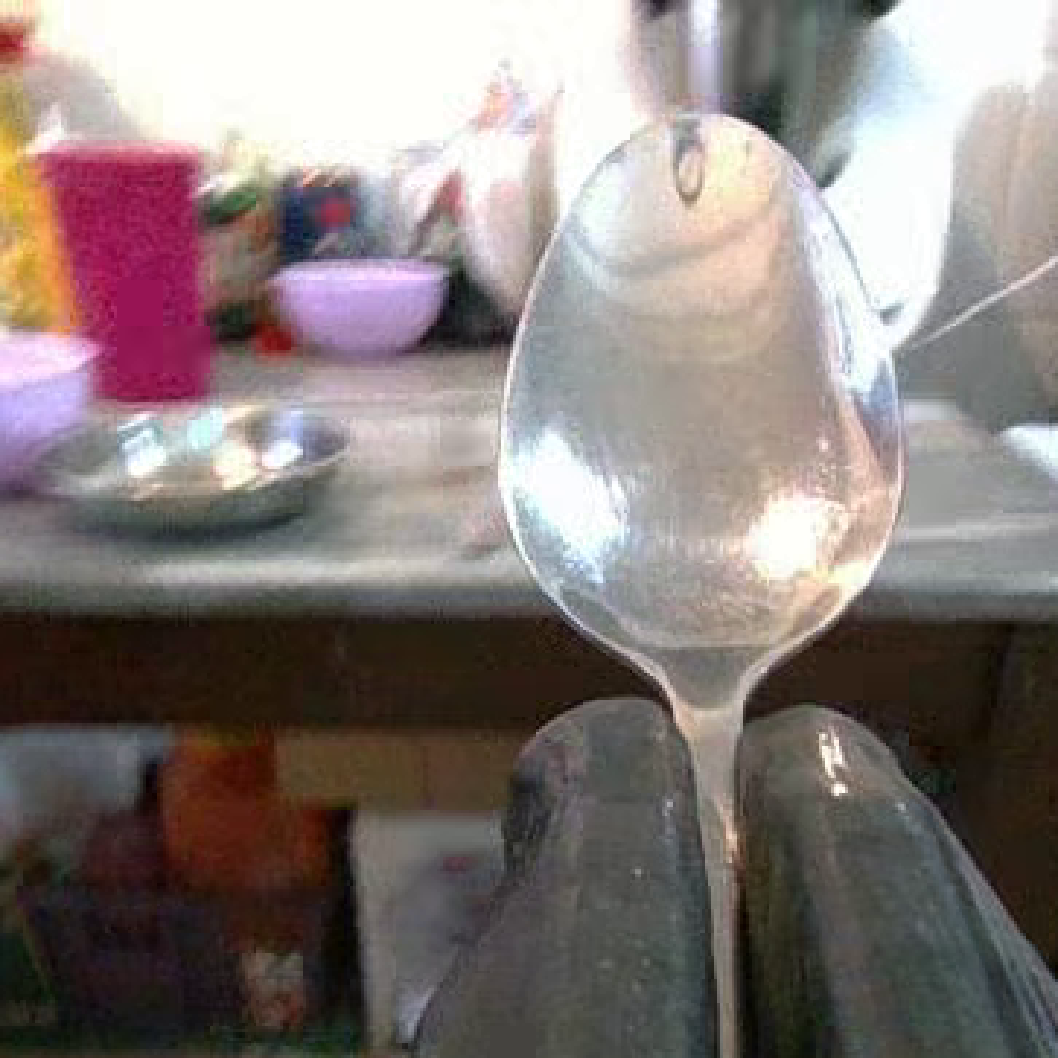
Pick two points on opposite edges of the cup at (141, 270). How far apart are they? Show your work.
Physical span ≈ 8.2 cm
Edges: (74, 274), (199, 268)
Span in the image = √((199 − 74)² + (274 − 268)²) = 125 px
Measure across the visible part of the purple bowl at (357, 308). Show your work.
Physical span ≈ 12.7 cm
Edges: (278, 308), (438, 308)
Span in the image = 438 − 278 = 160 px
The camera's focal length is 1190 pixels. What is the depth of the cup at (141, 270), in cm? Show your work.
Distance = focal length × physical span ÷ span in the image = 1190 × 8.2 ÷ 125 = 78.1 cm
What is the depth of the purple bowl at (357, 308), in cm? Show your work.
Distance = focal length × physical span ÷ span in the image = 1190 × 12.7 ÷ 160 = 94.5 cm
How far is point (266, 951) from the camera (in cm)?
121.6
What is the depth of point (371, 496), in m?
0.618
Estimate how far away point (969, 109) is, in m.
1.094
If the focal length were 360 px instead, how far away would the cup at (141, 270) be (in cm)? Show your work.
Distance = focal length × physical span ÷ span in the image = 360 × 8.2 ÷ 125 = 23.6 cm
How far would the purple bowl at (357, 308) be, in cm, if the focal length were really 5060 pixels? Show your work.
Distance = focal length × physical span ÷ span in the image = 5060 × 12.7 ÷ 160 = 401.6 cm
